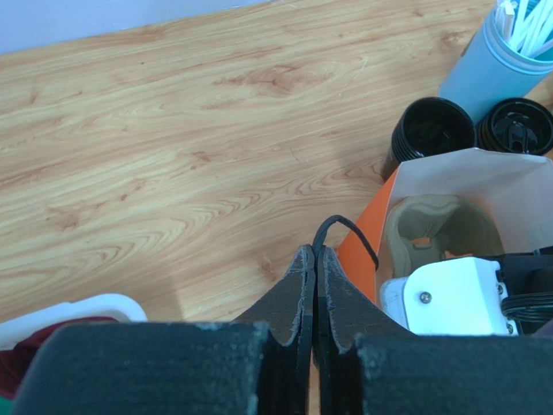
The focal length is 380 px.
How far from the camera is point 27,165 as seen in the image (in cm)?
52.3

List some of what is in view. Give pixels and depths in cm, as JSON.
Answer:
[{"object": "takeout coffee", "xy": [515, 127], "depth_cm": 46.6}]

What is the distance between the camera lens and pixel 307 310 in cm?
8.6

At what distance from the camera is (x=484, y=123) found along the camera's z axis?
469mm

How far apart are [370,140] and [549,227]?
0.317 m

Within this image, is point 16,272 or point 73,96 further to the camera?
point 73,96

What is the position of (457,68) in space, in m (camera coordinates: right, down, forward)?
(0.261, -0.201, 0.516)

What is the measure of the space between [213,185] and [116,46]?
0.269 metres

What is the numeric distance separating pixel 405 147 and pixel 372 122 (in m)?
0.157

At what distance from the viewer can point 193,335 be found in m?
0.034

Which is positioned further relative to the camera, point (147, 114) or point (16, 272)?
point (147, 114)

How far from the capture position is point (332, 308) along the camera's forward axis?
8.5 cm

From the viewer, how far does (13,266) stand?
481 millimetres

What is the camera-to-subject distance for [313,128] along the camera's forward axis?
0.547 metres

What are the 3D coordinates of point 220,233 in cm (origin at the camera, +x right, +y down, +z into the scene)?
(-7.1, 3.4, 49.6)

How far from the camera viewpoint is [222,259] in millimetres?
485

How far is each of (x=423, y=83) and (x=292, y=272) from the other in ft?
1.843

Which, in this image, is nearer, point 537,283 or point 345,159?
point 537,283
